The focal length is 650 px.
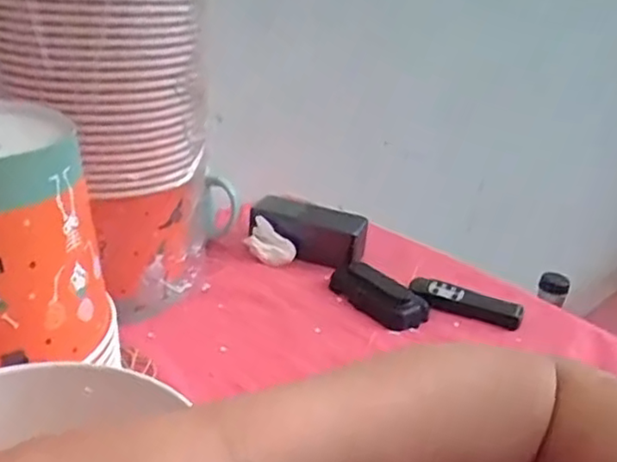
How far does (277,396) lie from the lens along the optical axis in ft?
0.826

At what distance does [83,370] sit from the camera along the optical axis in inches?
12.76

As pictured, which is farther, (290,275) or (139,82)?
(290,275)

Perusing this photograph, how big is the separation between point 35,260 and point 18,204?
0.034m

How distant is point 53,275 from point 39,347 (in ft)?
0.136

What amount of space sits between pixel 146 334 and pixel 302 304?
6.15 inches

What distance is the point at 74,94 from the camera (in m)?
0.488

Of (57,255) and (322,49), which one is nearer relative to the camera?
(57,255)

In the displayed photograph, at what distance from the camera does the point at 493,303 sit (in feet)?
2.163

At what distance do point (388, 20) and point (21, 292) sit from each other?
291 millimetres

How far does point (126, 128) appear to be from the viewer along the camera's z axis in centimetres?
52.1

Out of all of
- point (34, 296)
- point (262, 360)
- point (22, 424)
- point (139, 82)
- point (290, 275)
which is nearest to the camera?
point (22, 424)

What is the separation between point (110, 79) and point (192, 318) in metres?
0.232

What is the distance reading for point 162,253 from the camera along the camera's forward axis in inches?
23.18

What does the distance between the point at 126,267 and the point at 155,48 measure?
0.190 meters

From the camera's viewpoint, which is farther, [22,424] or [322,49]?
[322,49]

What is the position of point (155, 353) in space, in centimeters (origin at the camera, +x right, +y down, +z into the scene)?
(-13.1, 10.5, 55.6)

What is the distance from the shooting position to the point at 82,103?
19.45 inches

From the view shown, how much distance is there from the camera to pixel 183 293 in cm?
62.3

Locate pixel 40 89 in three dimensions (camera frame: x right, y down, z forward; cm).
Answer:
(-20.1, -10.7, 48.9)

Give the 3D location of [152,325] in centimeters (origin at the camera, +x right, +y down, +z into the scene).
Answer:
(-14.2, 8.6, 59.2)

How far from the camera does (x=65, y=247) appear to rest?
0.374 meters

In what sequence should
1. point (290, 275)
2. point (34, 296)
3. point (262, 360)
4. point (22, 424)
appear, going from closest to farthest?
point (22, 424) < point (34, 296) < point (262, 360) < point (290, 275)
